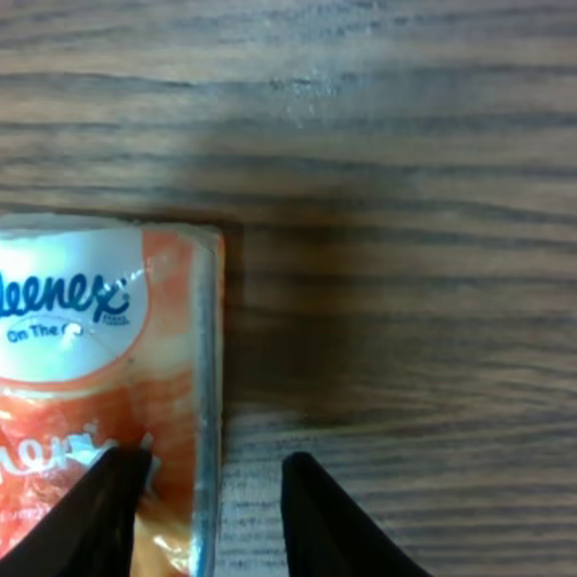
The small orange packet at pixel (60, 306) has a depth from the camera of 0.085 m.
The in-plane displacement between the gripper axis and the small orange packet amounts to 0.025 m to the left and 0.033 m up.
